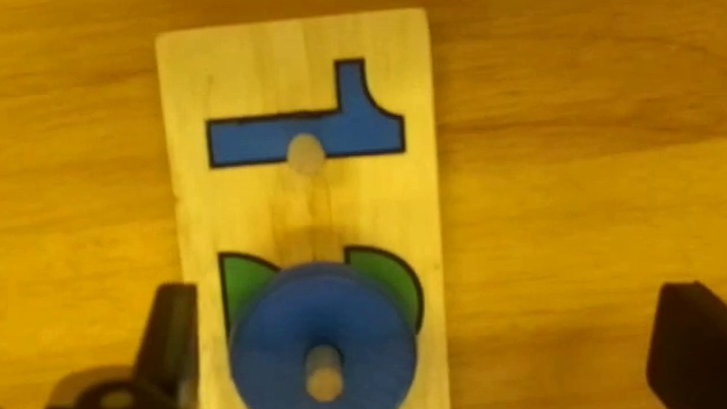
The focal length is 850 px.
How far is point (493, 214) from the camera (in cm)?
18.5
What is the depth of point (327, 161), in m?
0.18
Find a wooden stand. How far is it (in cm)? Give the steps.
Position in the image: (230, 77)
Edges: (184, 279), (442, 254)
Size in pixels = √((442 - 184)² + (279 - 254)²) = 259 px
Actual size ≈ 5.5 cm
Distance = focal length × actual size / size in pixels = 850 × 5.5 / 259 = 18.1 cm
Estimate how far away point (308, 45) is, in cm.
17.2
